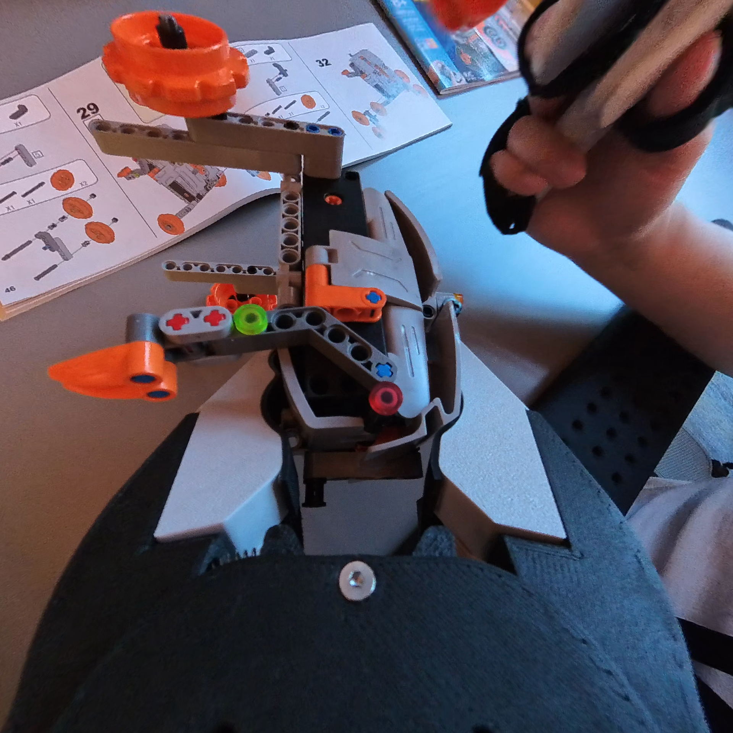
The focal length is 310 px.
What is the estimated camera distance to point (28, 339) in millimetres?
164

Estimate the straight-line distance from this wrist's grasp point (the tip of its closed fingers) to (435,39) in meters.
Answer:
0.360

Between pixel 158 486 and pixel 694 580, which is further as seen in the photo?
pixel 694 580

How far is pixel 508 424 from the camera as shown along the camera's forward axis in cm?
8.5

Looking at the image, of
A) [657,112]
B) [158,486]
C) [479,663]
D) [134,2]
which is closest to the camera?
[479,663]

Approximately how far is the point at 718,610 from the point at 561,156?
265mm

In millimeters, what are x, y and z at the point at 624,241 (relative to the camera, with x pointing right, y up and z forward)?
(165, 80, 196)

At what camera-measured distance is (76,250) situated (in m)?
0.179

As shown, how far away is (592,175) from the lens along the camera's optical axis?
0.173 metres

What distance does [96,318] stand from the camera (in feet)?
0.574

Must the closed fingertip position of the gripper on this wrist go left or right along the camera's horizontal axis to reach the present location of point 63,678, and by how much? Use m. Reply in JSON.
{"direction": "left", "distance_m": 0.042}

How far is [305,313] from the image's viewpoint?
0.084m

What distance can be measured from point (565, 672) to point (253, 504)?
0.058 m

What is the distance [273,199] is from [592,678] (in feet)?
0.868

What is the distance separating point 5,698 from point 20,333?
0.542 feet

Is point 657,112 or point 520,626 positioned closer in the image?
point 520,626

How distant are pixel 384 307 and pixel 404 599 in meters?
0.076

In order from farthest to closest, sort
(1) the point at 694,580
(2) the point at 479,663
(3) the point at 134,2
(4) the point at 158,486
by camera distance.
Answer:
(3) the point at 134,2 → (1) the point at 694,580 → (4) the point at 158,486 → (2) the point at 479,663

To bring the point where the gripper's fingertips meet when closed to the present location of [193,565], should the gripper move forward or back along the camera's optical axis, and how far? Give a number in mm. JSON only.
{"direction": "back", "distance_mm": 97}

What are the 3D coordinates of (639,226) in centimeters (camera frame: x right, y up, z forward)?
(16.1, 8.3, 18.1)

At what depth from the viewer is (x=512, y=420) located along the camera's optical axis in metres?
0.087

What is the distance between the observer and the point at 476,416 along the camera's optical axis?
8.8cm

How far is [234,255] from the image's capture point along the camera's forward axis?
206 mm

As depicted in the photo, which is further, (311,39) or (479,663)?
(311,39)

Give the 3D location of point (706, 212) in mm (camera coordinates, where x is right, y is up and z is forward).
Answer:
(418, 189, 378)

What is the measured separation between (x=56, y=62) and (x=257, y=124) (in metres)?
0.223

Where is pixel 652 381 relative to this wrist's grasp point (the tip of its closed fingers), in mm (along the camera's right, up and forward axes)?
(240, -27, 104)
